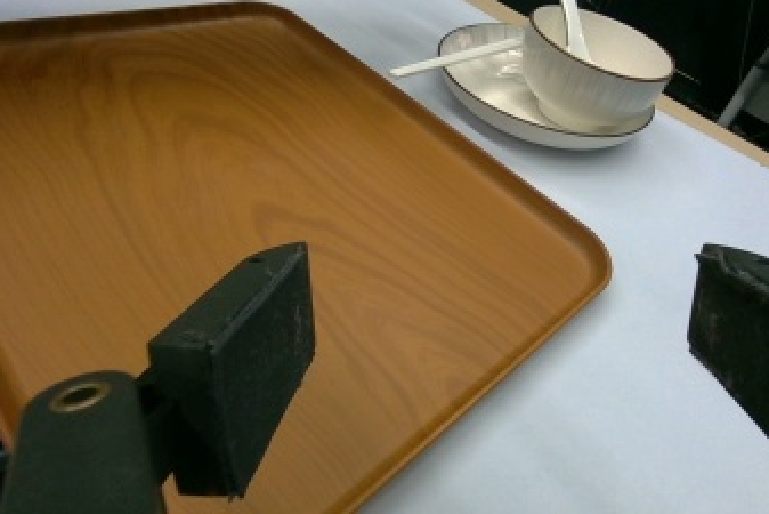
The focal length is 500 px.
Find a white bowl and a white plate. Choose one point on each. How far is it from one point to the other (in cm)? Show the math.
White bowl: pixel (589, 94), depth ~ 34.0 cm
White plate: pixel (487, 83), depth ~ 42.1 cm
Gap across the image ~ 7.4 cm
Depth gap = 42.1 - 34.0 = 8.1 cm
Total distance = sqrt(gap across the image**2 + depth gap**2) = sqrt(7.4**2 + 8.1**2) = 11.0 cm
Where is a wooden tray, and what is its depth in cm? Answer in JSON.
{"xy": [192, 138], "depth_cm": 29.2}
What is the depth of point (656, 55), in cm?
38.2
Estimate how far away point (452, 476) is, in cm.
18.9
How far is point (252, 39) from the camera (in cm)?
39.1
